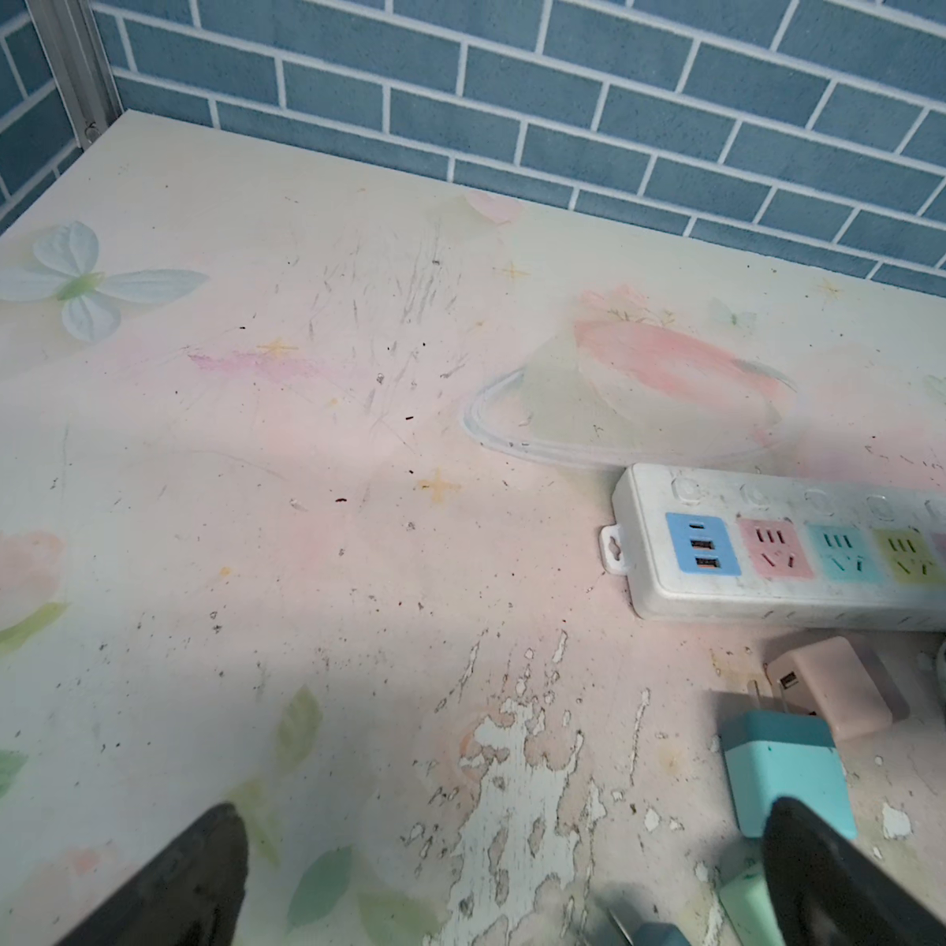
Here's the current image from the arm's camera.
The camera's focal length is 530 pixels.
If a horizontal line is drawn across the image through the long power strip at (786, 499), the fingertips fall below it.
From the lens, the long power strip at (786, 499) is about 0.305 metres away.
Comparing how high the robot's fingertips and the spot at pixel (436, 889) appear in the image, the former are higher.
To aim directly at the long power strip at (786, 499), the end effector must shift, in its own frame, down.
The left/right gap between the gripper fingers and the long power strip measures 0.163 metres right.
